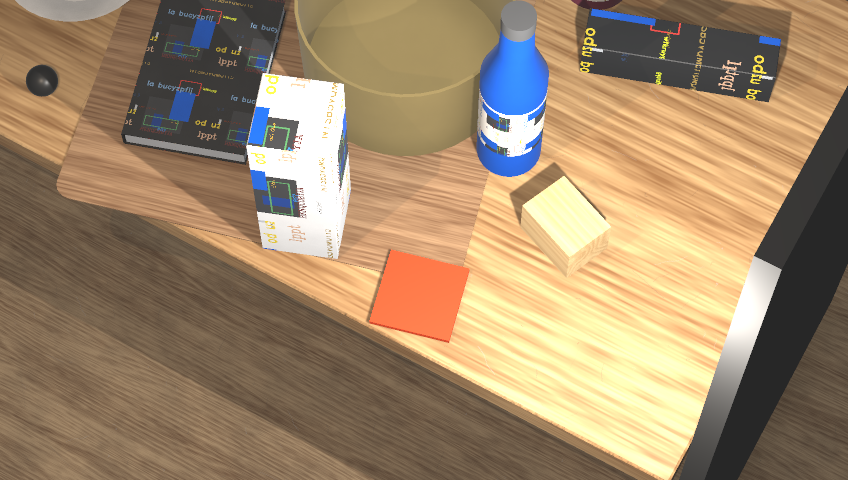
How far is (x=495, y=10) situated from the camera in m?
1.96

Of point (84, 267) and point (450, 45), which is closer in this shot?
point (450, 45)

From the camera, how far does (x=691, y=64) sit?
191.6 centimetres

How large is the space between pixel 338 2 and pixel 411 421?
66.0cm

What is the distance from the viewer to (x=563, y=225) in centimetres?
184.5

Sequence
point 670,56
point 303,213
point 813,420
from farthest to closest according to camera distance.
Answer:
point 813,420, point 670,56, point 303,213

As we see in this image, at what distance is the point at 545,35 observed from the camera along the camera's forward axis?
78.07 inches

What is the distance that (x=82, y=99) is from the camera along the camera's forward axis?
6.404ft

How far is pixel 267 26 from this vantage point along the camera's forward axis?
6.439 feet

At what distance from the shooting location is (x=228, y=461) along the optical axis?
2450mm

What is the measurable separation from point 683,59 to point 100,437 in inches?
36.31

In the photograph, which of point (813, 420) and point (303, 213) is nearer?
point (303, 213)

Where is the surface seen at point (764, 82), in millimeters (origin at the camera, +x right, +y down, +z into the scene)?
(316, -146, 1920)

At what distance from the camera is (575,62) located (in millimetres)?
1970

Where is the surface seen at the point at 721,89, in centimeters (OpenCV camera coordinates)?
(28.0, -14.1, 194.5)

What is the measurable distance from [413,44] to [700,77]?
273 millimetres

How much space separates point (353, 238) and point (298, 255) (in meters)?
0.05
